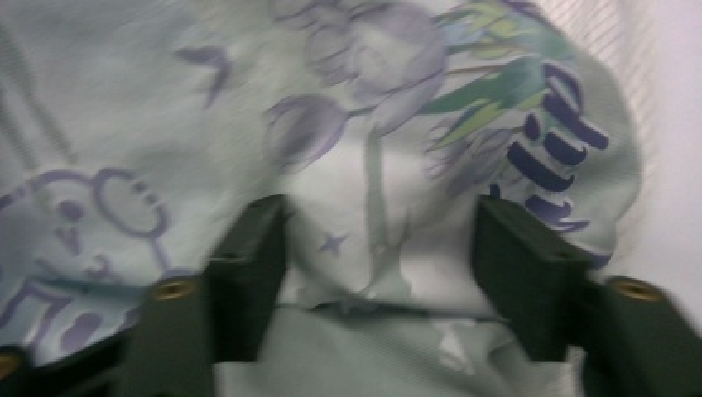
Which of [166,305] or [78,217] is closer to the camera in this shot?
[166,305]

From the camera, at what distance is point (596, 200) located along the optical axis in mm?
103

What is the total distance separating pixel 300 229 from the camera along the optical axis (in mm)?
103

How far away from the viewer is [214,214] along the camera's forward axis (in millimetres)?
107

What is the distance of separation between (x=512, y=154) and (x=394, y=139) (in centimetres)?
3.2

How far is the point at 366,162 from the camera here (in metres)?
0.10

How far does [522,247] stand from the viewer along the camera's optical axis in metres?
0.08

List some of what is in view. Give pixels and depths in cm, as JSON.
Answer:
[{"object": "printed cloth", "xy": [373, 124], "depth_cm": 9.8}]

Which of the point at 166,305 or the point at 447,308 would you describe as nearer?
the point at 166,305

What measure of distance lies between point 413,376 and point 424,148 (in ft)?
0.20

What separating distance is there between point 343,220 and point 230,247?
0.107 ft

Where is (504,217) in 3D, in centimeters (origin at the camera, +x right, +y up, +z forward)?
(3.8, -0.5, 8.8)

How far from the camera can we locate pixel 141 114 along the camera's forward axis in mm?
108

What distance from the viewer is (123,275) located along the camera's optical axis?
0.347 feet

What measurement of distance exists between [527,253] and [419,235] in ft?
0.10

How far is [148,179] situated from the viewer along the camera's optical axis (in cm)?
10.7

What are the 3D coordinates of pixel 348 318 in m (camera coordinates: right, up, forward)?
(-0.001, -0.035, 0.104)

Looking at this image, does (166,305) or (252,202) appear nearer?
(166,305)
